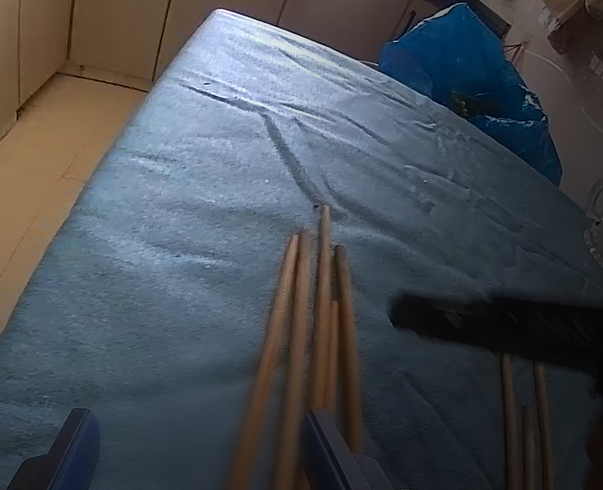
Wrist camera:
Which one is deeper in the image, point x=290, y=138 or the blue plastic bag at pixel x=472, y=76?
The blue plastic bag at pixel x=472, y=76
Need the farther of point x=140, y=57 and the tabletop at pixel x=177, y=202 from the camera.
Point x=140, y=57
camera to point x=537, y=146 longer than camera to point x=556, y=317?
Yes
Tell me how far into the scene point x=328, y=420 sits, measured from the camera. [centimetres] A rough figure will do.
11 cm
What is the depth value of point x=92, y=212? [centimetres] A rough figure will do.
21 cm
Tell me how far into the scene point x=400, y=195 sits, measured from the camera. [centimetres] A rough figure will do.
35 cm
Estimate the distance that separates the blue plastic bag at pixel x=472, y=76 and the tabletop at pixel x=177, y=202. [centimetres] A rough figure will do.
78 cm
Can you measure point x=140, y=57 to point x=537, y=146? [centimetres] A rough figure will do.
136 cm
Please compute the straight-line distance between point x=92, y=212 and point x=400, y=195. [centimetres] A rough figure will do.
24 cm
